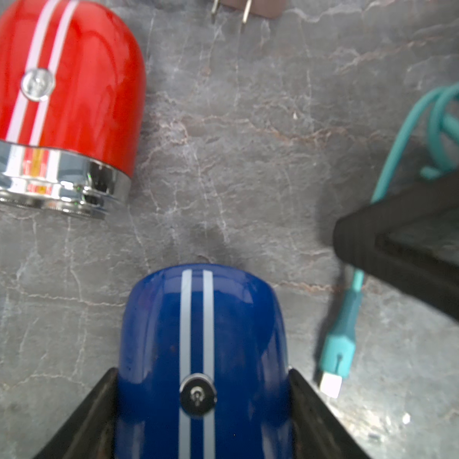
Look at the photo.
How long is the teal plug near (x=339, y=348) in actual size? Tell me briefly. -> Around 41 millimetres, longest side.
depth from camera for the teal plug near (x=339, y=348)
Tell me briefly. -> The camera is 100 millimetres from the teal plug near (x=339, y=348).
